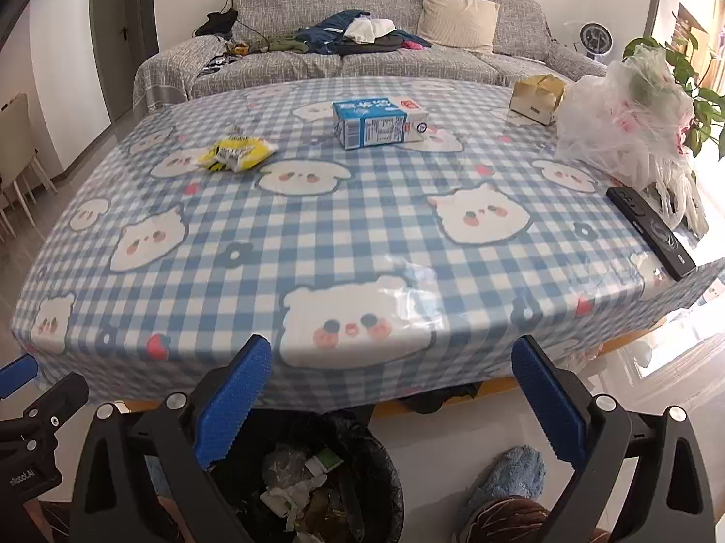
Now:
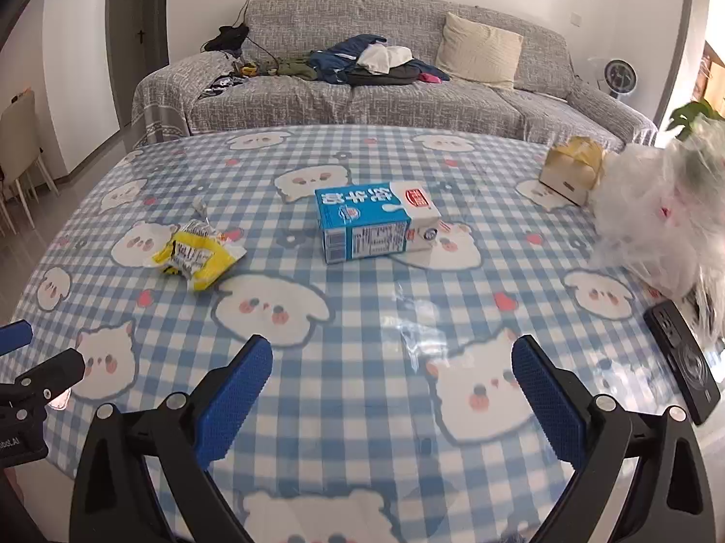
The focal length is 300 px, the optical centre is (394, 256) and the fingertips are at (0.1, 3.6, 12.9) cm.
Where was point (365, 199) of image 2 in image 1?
[371, 105]
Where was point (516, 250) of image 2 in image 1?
[490, 145]
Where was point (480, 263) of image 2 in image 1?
[462, 149]
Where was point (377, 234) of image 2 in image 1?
[382, 125]
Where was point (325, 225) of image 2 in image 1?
[345, 117]
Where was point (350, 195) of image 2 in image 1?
[360, 104]
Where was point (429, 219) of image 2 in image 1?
[420, 115]
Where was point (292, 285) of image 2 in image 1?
[320, 163]
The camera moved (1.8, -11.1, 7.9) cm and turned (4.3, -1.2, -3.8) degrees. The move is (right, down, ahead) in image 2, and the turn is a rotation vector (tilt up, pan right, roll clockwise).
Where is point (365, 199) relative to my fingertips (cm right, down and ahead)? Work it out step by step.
Same point in image 1: (371, 105)
Lens distortion: too large to triangulate
Depth ≈ 27.7 cm
Right of the camera ≈ -2.8 cm
Down from the camera ≈ -5.4 cm
From the fingertips = (right, down, depth) - fingertips = (-2.8, -5.4, 27.7) - (0.1, 3.6, 12.9) = (-2.9, -9.0, 14.8) cm
Between the fingers? no
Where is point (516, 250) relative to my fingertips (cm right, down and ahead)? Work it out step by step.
Same point in image 1: (490, 145)
Lens distortion: too large to triangulate
Depth ≈ 30.9 cm
Right of the camera ≈ 13.2 cm
Down from the camera ≈ -0.6 cm
From the fingertips = (right, down, depth) - fingertips = (13.2, -0.6, 30.9) - (0.1, 3.6, 12.9) = (13.1, -4.2, 18.0) cm
Between the fingers? no
